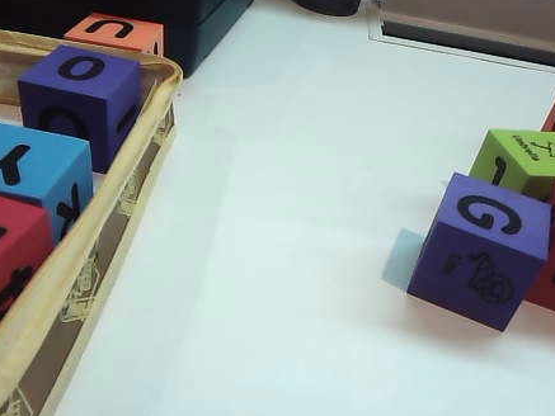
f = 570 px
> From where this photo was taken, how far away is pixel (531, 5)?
Roughly 66.2 centimetres
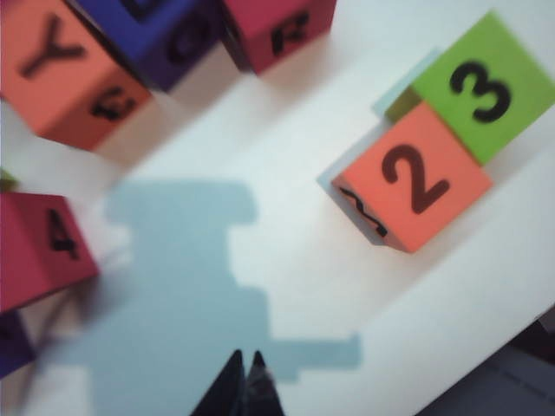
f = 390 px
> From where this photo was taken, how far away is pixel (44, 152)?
Roughly 23.3 centimetres
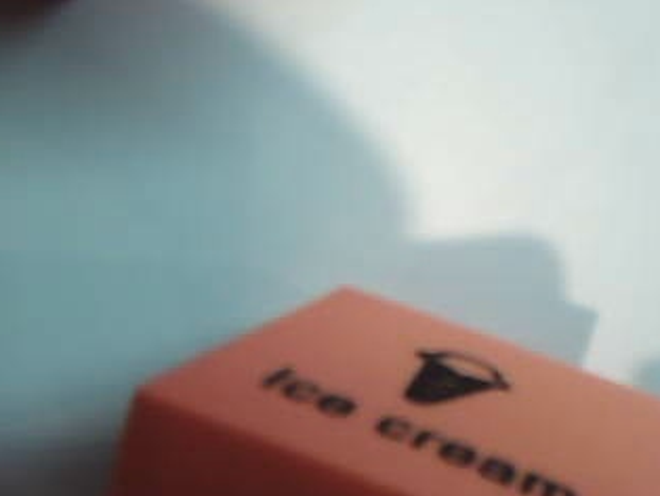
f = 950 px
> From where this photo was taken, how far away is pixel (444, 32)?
Roughly 12.9 centimetres
